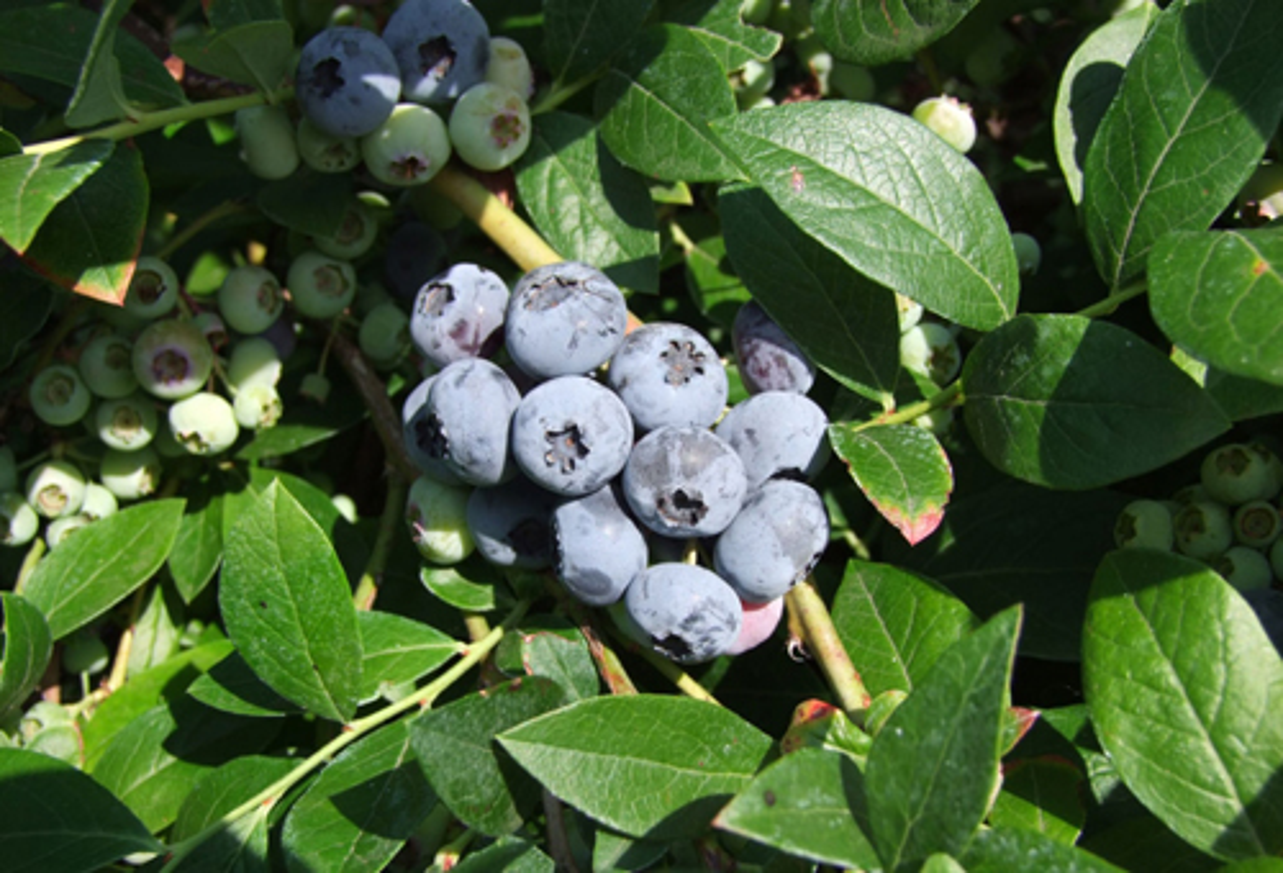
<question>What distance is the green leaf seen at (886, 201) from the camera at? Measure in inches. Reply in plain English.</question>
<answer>7.7 in from the camera.</answer>
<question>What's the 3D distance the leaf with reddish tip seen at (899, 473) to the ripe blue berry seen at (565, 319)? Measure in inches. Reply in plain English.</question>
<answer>Estimated: 1.7 in.</answer>
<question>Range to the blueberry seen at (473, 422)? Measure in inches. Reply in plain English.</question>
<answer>Around 7.5 in.</answer>
